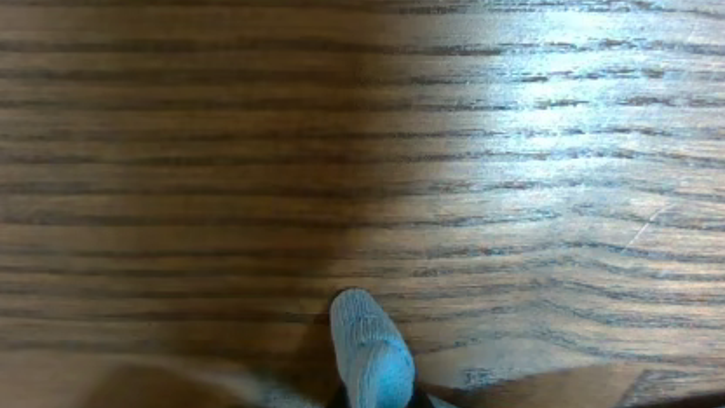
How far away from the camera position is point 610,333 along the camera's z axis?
0.091 meters

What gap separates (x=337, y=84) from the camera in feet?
0.279

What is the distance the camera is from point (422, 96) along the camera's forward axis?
3.34 inches

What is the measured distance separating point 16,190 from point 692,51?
0.348 ft

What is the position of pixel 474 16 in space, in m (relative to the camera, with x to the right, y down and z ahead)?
(0.016, -0.027, 0.082)

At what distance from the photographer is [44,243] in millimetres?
94

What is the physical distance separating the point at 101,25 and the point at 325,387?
0.067 m

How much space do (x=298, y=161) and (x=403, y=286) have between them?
2.6 cm

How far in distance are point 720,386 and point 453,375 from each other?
45 millimetres

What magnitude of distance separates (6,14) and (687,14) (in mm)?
100

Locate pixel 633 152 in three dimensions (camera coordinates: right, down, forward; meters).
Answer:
(0.041, -0.008, 0.084)

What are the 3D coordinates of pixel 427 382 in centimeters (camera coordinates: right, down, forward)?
(1.1, 3.0, 9.5)

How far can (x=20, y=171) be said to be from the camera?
0.091 meters

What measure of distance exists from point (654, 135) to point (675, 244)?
0.059 feet

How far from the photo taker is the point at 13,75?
0.088 metres

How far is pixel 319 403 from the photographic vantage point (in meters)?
0.097

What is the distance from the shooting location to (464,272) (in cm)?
9.1

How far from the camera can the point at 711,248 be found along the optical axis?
0.087m
